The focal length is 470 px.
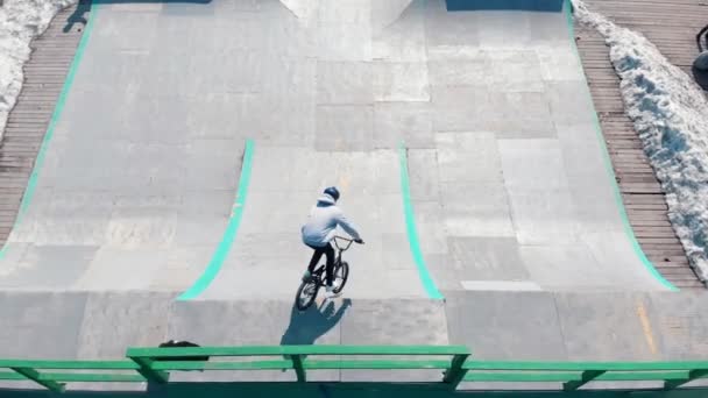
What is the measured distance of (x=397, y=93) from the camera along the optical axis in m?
12.5

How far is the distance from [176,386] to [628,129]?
1174 cm

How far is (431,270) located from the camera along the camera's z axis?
9328 mm

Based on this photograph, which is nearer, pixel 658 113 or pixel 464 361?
pixel 464 361

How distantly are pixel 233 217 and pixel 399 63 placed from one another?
20.9 ft

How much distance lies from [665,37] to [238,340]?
14.4 meters

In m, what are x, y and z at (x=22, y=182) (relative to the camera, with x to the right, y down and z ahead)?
(-7.86, -0.40, 11.06)

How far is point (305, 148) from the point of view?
11633 millimetres

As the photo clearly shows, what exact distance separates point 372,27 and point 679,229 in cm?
946

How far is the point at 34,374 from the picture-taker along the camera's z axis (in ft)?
20.2

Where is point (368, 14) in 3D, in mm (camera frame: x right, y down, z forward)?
(438, -5549, 14016)

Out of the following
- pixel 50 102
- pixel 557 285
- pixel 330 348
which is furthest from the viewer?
pixel 50 102

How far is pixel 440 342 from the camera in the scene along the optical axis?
7.36 m

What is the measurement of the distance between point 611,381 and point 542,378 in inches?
46.7

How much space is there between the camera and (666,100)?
38.6ft

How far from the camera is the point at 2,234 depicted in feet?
33.9

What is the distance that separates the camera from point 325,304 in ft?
25.2

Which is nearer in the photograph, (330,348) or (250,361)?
(330,348)

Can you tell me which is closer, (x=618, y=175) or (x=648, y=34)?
(x=618, y=175)

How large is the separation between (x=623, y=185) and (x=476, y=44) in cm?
549

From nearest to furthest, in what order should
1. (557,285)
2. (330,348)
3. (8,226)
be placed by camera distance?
(330,348)
(557,285)
(8,226)

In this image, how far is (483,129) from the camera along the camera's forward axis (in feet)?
38.8

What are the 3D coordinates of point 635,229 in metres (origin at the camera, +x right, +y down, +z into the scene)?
(6.24, 0.69, 10.35)
